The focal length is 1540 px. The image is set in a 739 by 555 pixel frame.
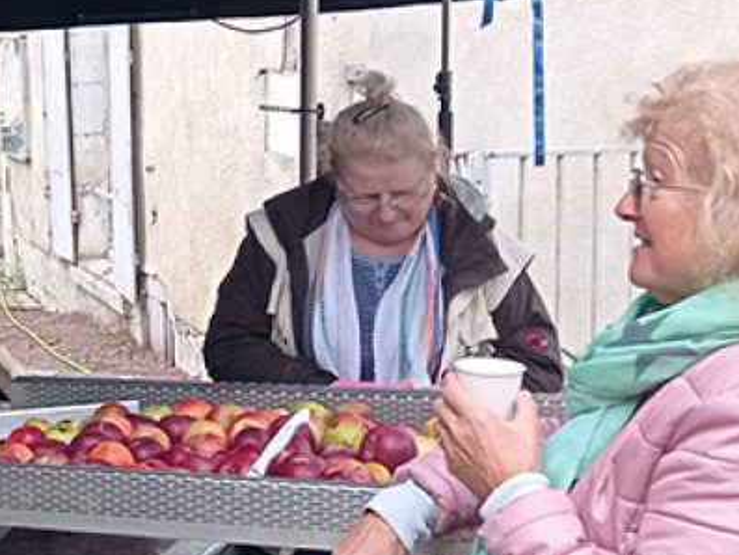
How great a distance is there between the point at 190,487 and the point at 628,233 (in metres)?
5.36

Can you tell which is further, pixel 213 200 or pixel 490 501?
pixel 213 200

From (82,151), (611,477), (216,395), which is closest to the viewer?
(611,477)

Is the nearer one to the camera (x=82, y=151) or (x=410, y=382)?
(x=410, y=382)

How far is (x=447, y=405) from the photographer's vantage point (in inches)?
73.8

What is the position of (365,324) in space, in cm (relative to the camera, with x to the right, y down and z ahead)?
(-1, 10, 327)

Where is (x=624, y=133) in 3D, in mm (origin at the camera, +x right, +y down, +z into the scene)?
(300, -171, 1874)

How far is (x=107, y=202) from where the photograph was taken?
11.9 meters

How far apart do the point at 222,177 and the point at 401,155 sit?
6328 mm

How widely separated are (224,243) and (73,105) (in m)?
3.29

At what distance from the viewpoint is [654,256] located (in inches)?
69.2

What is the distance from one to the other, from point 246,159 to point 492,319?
5.91 m

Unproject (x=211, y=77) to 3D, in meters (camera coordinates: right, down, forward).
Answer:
(-0.98, -1.25, 9.54)

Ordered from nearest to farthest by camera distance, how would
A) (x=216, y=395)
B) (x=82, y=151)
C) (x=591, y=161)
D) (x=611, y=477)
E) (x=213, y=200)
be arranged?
(x=611, y=477) → (x=216, y=395) → (x=591, y=161) → (x=213, y=200) → (x=82, y=151)

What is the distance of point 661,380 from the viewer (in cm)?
172

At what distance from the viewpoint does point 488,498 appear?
5.83 ft

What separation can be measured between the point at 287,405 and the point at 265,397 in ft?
0.15

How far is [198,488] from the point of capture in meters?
2.03

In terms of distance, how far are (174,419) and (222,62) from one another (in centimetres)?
689

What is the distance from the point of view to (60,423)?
2627 millimetres

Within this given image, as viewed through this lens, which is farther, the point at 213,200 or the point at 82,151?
the point at 82,151

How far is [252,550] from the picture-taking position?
3165 mm

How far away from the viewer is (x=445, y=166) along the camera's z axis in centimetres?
349
